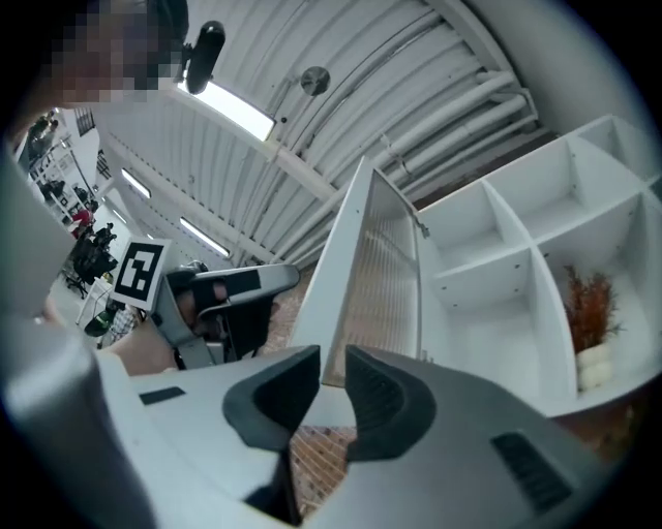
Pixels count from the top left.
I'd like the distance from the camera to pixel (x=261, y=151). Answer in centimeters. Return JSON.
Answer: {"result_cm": 121.6}
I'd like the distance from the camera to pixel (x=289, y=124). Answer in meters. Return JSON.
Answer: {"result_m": 1.144}
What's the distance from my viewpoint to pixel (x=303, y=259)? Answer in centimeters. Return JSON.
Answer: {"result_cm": 217.4}
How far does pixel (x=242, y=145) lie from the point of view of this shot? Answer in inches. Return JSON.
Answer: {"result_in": 56.1}
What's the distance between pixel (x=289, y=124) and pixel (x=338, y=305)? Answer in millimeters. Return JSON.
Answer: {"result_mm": 1710}
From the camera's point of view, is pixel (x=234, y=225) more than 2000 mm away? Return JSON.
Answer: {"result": true}
